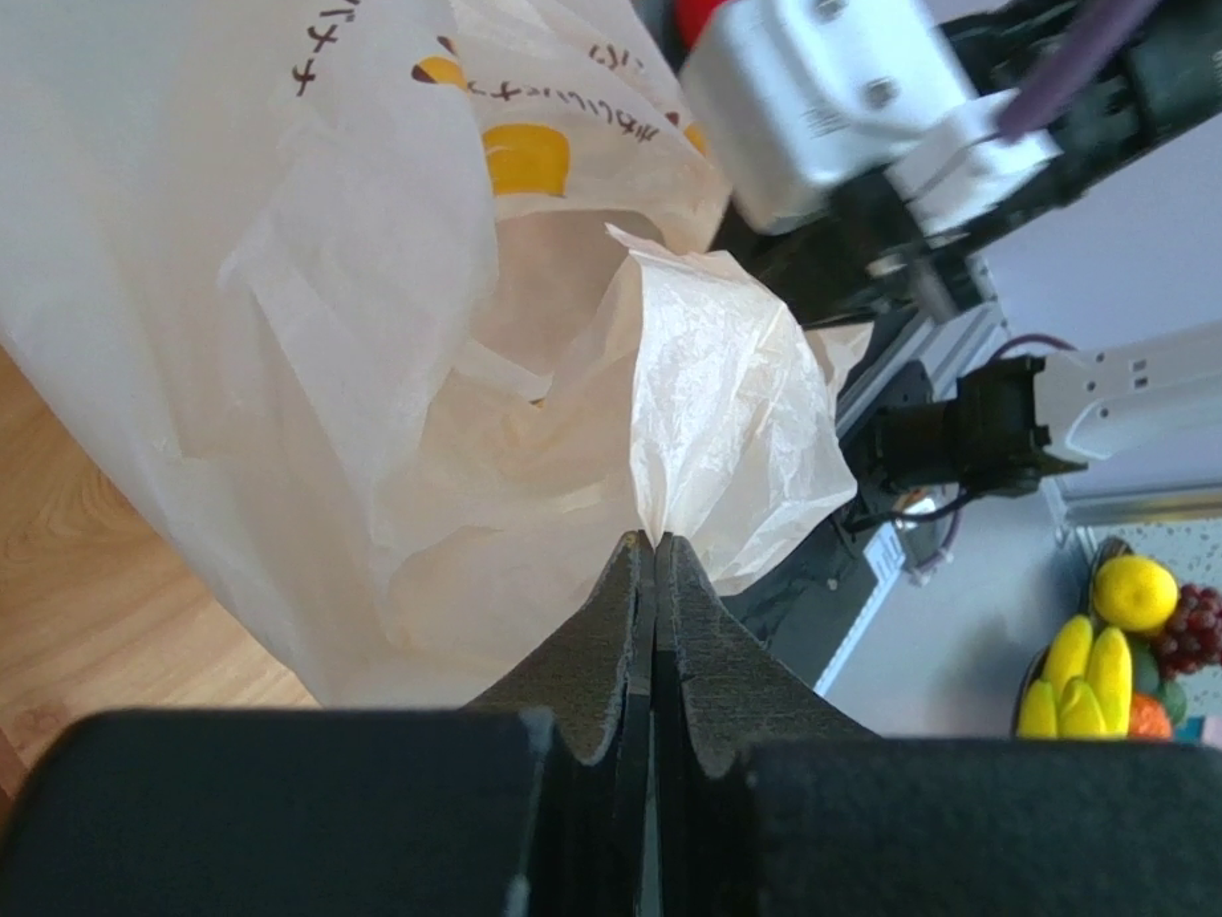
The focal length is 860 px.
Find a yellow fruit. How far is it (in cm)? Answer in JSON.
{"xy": [1133, 587], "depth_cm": 86.8}
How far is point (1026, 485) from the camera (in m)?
0.58
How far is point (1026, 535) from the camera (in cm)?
84.4
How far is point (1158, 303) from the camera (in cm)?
79.7
